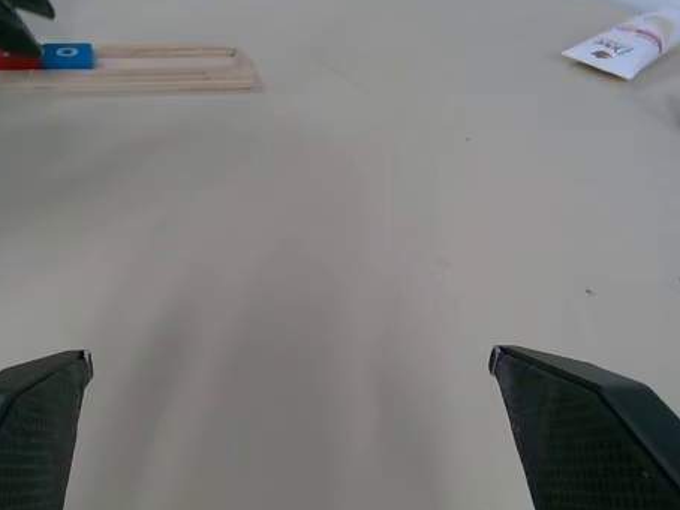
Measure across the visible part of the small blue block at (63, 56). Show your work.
Physical size ≈ 3.1 cm
Edges: (42, 56), (93, 56)
Size in pixels = 93 - 42 = 51 px
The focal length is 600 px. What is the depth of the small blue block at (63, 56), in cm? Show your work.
Distance = focal length × physical size / size in pixels = 600 × 3.1 / 51 = 36.5 cm
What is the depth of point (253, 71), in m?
0.395
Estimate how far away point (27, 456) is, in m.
0.075
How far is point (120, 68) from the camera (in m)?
0.380
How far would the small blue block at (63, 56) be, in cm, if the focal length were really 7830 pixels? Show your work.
Distance = focal length × physical size / size in pixels = 7830 × 3.1 / 51 = 475.9 cm
